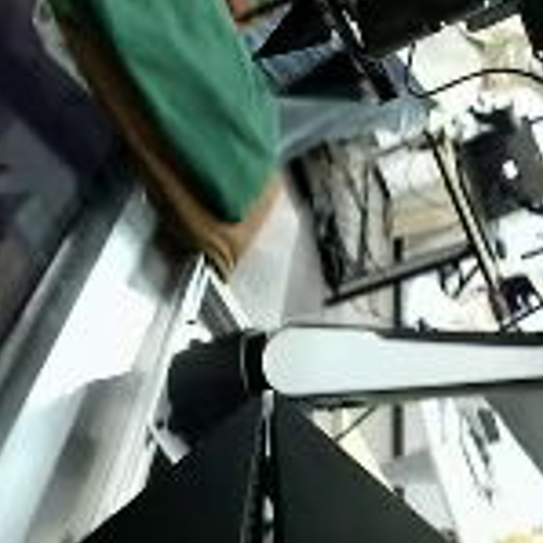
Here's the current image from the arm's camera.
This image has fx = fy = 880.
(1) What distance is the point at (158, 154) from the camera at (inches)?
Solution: 31.8
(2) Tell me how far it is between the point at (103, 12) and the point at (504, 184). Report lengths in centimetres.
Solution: 274.0
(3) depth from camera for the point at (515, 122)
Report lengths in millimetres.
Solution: 3091
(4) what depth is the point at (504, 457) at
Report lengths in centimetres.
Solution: 188.6
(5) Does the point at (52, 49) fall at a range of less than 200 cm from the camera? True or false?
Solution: True
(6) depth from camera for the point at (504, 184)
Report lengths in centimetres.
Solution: 328.4
